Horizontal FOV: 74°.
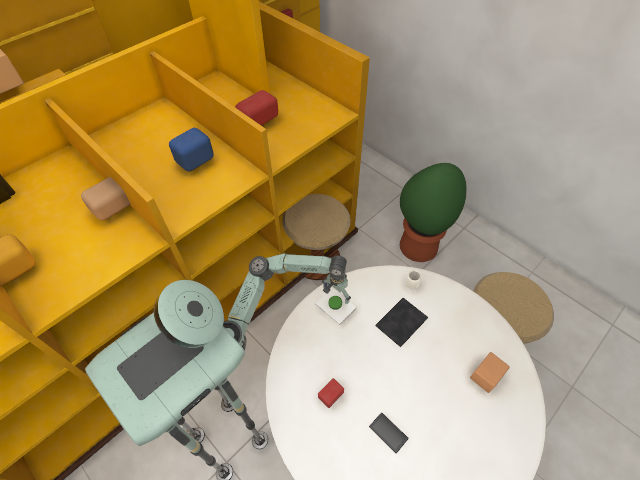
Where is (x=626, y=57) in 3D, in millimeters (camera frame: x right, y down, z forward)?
(1541, -917, 2152)

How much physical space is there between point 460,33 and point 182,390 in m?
2.601

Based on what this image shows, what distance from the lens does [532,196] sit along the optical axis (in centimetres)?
304.4

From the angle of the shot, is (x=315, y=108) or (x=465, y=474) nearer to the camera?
(x=465, y=474)

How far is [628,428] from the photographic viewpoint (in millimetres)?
2544

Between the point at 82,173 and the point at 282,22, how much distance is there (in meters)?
1.392

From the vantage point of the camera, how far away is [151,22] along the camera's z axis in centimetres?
313.3

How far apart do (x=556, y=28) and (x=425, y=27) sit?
0.852 m

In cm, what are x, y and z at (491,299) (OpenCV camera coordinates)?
(99.5, 34.5, 248.2)

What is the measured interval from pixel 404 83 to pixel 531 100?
982 millimetres

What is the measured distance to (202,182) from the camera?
216.6 cm

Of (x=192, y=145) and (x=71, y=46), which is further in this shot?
(x=71, y=46)

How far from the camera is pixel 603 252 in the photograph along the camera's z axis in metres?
2.894

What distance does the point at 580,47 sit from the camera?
227.4 centimetres

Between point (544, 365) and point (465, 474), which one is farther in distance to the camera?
point (544, 365)

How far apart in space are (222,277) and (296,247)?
77.8cm

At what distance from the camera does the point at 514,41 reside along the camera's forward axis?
8.215ft

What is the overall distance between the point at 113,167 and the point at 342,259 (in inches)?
41.67

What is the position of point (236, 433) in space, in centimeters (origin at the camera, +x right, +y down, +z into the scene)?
(-49.8, 115.3, 255.1)

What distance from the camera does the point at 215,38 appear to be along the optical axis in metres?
2.559

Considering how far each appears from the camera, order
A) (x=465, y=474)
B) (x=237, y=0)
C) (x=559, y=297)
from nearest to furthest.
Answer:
(x=465, y=474), (x=237, y=0), (x=559, y=297)

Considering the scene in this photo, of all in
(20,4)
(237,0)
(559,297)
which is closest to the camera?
(237,0)

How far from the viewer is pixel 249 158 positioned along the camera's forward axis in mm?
2231
